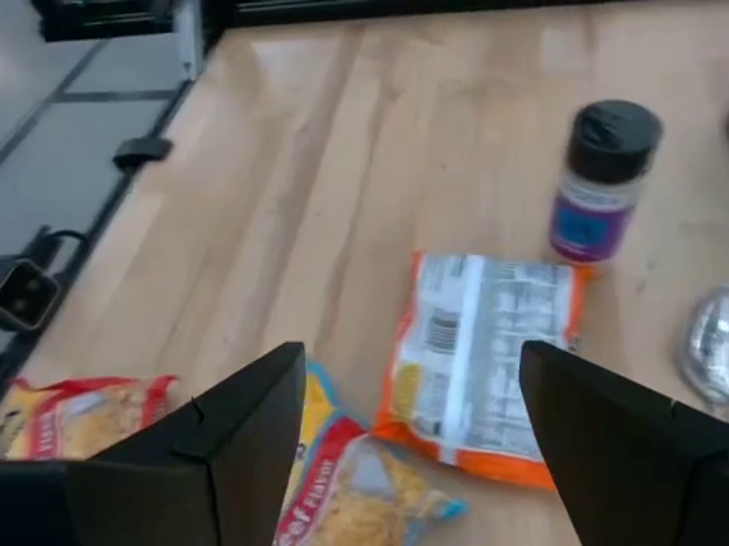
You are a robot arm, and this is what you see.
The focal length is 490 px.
- Looking at this photo, what's the depth of the orange packet located at column 485, row 372?
- 26 centimeters
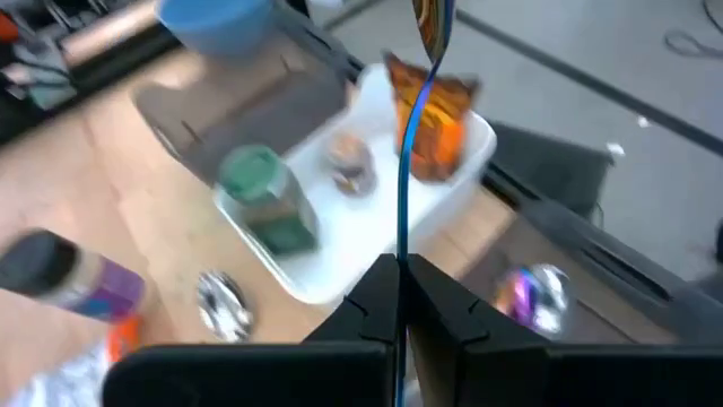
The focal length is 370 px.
- Looking at this photo, what's the depth of the green-capped jar located at column 266, row 204?
- 26 centimeters
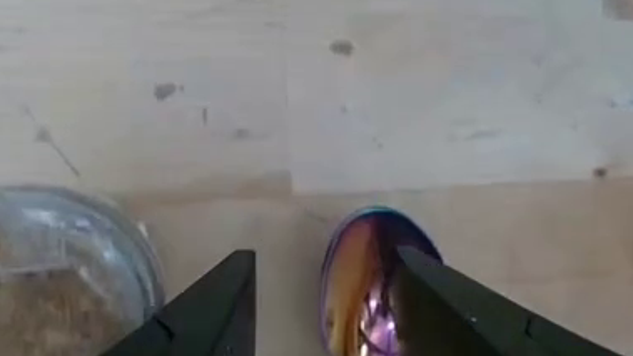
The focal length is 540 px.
- Looking at this photo, what's the depth of the blue-handled spoon located at column 361, row 303?
- 12 centimeters
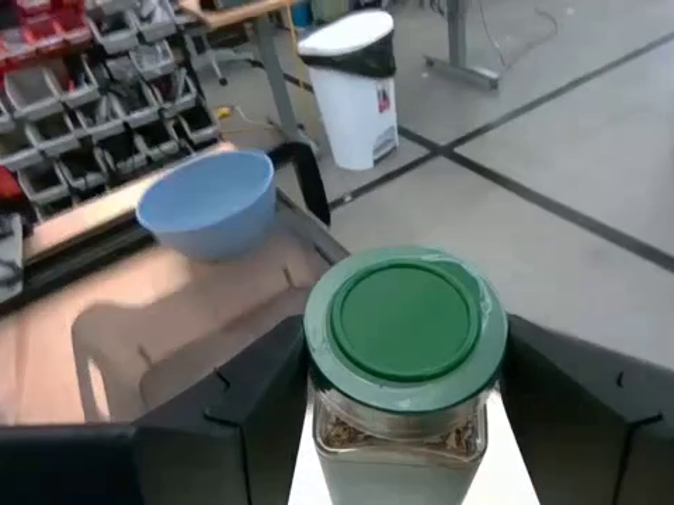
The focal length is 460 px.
- Looking at this photo, what's the depth of the green lid located at column 406, row 316?
- 10 centimeters
